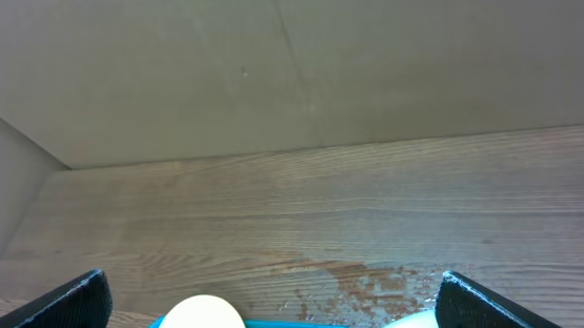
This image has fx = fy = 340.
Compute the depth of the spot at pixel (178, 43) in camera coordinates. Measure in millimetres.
589 mm
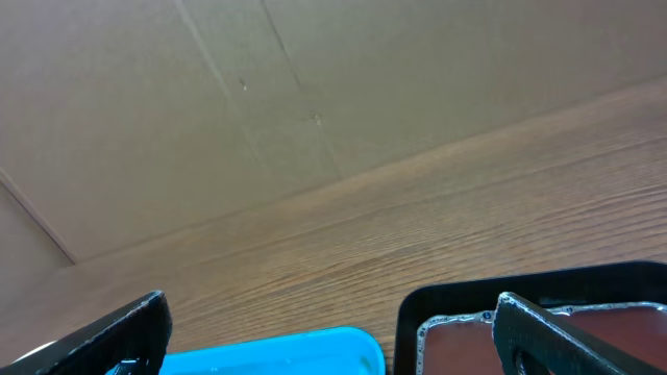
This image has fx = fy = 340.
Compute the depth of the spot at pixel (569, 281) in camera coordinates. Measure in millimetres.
247 mm
